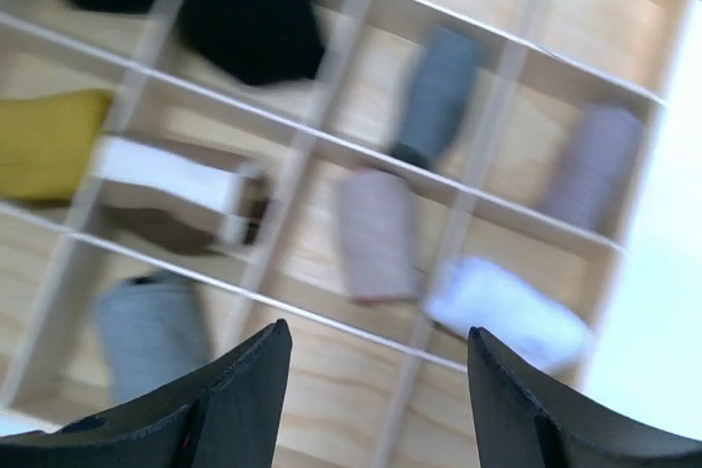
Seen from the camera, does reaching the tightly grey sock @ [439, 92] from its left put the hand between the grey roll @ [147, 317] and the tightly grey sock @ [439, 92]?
Yes.
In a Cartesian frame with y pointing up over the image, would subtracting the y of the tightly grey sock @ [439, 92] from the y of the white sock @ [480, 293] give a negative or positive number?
Negative.
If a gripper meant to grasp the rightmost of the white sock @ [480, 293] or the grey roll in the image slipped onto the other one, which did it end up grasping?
The grey roll.
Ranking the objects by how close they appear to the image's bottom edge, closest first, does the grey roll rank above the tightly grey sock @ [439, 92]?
Yes.
